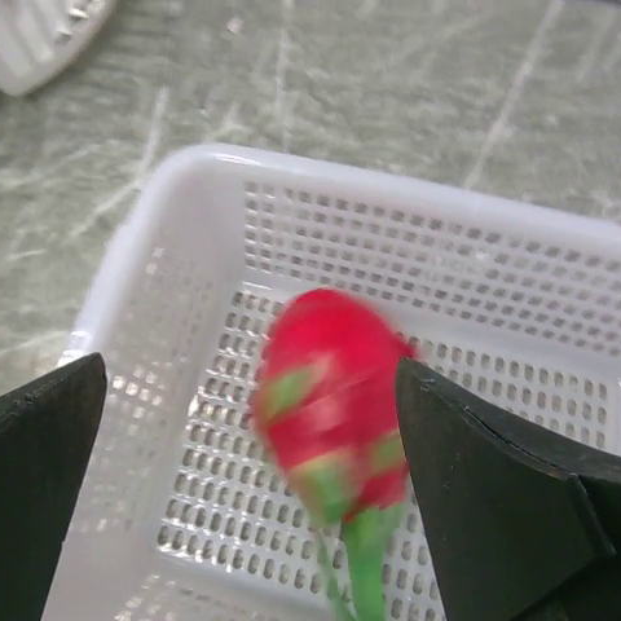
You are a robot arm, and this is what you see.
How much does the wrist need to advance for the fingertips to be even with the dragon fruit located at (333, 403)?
Around 0.044 m to go.
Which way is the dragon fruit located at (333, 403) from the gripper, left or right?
It's right for the dragon fruit located at (333, 403).
